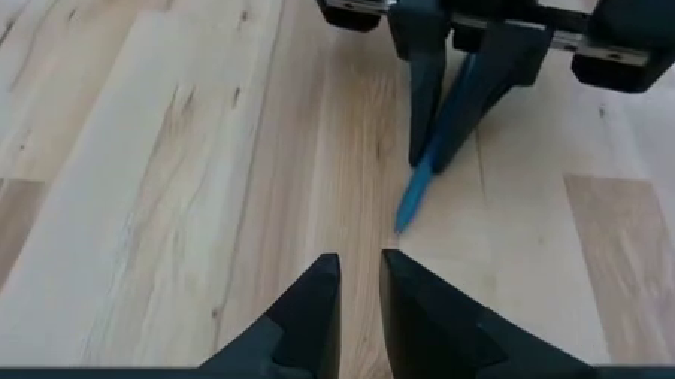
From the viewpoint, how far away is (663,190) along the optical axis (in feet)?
0.860

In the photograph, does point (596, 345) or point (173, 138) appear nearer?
point (596, 345)

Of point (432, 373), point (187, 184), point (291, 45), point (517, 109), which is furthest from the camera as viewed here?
point (291, 45)

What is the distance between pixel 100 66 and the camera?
292 millimetres

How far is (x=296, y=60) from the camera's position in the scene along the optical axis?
305 millimetres

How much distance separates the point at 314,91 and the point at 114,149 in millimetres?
118

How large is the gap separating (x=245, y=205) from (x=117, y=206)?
0.064 metres

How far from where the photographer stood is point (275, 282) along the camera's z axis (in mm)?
217

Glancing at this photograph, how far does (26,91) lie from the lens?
0.276 metres

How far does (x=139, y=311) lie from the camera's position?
0.205 m

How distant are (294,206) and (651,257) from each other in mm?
173

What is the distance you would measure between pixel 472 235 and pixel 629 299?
2.89 inches

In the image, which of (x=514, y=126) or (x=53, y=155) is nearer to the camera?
(x=53, y=155)

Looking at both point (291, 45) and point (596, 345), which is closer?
point (596, 345)

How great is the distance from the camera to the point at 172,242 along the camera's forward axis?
0.739 feet

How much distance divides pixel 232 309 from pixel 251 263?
2.3 cm

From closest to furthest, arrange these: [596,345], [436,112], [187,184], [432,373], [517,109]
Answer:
[432,373] → [596,345] → [187,184] → [436,112] → [517,109]

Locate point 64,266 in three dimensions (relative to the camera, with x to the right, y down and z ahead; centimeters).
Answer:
(-12.5, 3.5, 21.4)

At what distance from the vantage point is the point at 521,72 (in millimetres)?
262

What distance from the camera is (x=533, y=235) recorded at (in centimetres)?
24.1

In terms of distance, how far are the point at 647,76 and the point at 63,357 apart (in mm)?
301

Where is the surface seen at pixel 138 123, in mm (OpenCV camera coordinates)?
(-113, -38, 267)

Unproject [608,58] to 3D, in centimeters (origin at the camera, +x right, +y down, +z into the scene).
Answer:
(13.4, -6.5, 24.6)
